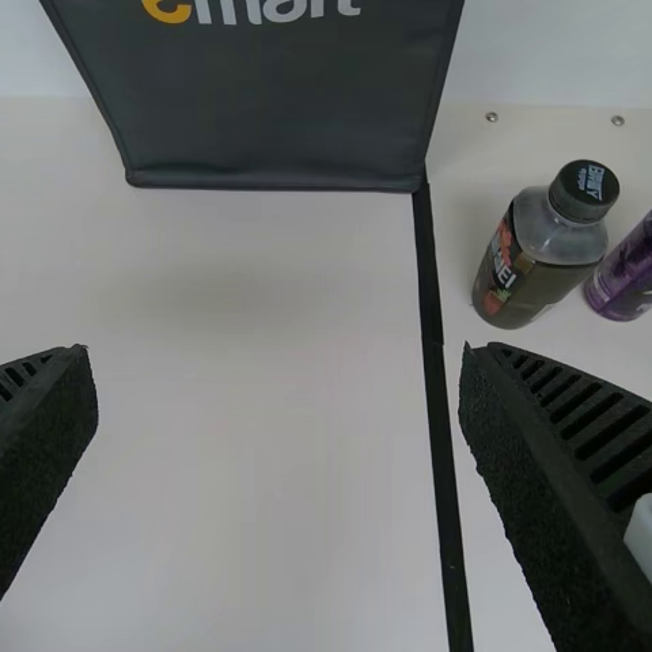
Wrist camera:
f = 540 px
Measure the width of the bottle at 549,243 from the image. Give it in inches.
3.0
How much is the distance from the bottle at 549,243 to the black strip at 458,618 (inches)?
10.9
